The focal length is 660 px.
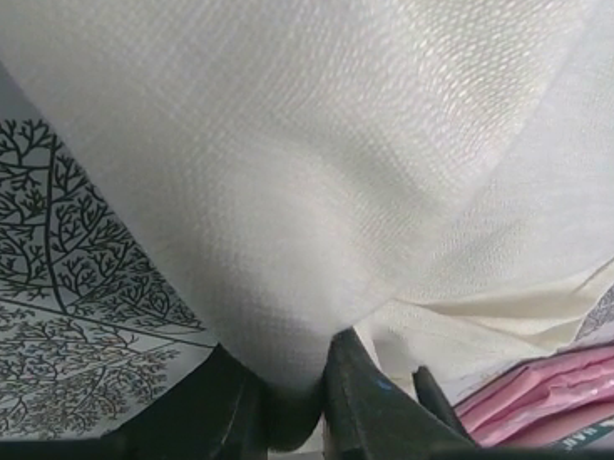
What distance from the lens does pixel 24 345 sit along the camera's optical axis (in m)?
0.130

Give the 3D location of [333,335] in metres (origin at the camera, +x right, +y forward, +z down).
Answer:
(0.005, 0.123, 0.020)

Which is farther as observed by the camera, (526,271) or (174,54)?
(526,271)

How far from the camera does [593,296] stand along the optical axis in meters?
0.260

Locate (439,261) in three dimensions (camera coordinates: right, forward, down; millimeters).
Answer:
(35, 173, 8)

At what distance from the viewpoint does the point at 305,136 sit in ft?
0.305

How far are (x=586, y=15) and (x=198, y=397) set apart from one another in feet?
0.281

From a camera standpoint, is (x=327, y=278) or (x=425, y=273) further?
(x=425, y=273)

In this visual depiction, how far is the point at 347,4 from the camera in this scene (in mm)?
79

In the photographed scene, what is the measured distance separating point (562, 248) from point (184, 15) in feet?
0.528

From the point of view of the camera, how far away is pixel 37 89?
7.9 centimetres

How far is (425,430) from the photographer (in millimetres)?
80

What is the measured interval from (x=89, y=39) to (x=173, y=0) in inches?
0.41

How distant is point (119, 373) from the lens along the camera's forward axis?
0.157 meters

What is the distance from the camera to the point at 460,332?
22.6 centimetres

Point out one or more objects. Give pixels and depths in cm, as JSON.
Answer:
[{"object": "cream-white napkin", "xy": [365, 89], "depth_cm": 8.9}]

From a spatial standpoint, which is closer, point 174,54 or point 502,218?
point 174,54

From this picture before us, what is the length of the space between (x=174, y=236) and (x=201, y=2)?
3.7cm
